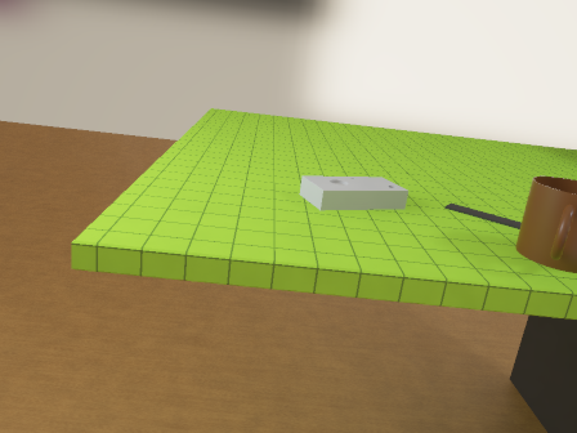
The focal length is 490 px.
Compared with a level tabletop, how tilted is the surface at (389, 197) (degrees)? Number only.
89
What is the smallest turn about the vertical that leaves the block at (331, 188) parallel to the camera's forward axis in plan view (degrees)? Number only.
65
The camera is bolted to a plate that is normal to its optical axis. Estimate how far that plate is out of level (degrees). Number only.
71
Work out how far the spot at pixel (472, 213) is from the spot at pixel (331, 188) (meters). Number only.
0.21
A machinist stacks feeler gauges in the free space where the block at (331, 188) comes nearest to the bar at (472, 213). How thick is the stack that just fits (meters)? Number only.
0.07
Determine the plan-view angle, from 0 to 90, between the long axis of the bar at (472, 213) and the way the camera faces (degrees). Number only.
56
